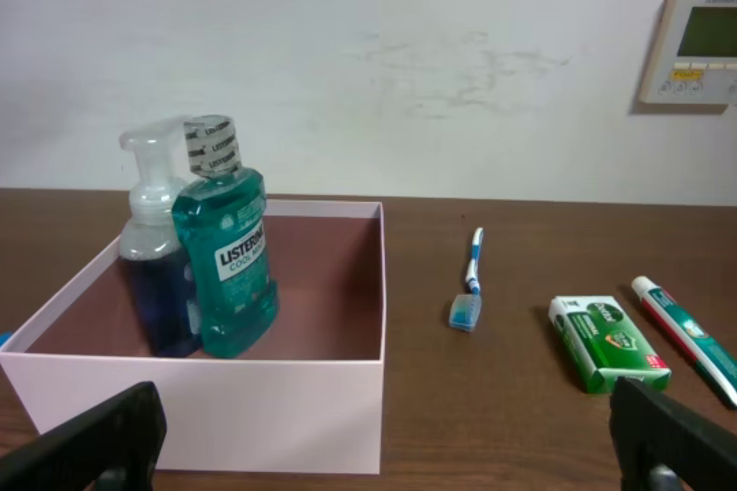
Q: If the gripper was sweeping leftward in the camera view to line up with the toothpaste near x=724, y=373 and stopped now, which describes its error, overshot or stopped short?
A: overshot
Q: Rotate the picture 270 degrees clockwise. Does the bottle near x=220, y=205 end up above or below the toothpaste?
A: below
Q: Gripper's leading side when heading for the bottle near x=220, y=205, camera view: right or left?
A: left
